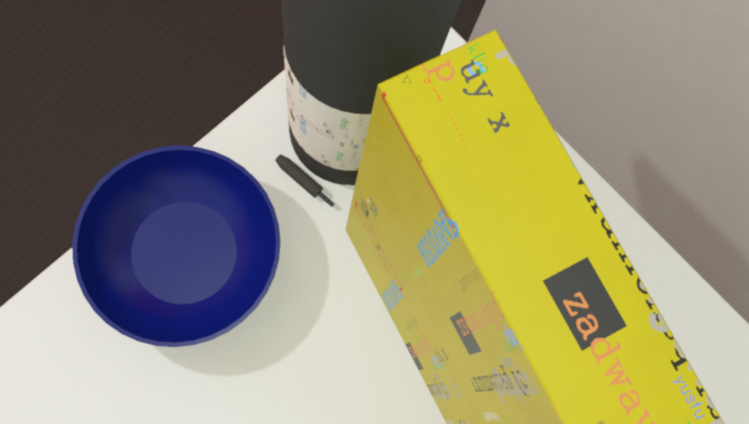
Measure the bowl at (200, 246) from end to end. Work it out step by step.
Real size ≈ 13.5 cm
Opposite edges: (72, 246), (279, 246)
Size in the image = 279 − 72 = 207 px
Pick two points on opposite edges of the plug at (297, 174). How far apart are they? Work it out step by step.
Real size ≈ 5.3 cm
Opposite edges: (277, 156), (333, 205)
Size in the image = √((333 − 277)² + (205 − 156)²) = 74 px
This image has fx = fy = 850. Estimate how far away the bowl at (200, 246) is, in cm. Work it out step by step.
Distance from the camera = focal length × real size / size in the image = 850 × 13.5 / 207 = 55.4 cm
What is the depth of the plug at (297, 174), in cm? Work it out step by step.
Distance from the camera = focal length × real size / size in the image = 850 × 5.3 / 74 = 60.9 cm
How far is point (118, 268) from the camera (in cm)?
58.0
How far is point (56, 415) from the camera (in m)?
0.565
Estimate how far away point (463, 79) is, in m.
0.335
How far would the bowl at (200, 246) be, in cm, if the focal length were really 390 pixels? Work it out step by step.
Distance from the camera = focal length × real size / size in the image = 390 × 13.5 / 207 = 25.4 cm
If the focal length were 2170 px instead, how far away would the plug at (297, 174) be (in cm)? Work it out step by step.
Distance from the camera = focal length × real size / size in the image = 2170 × 5.3 / 74 = 155.4 cm
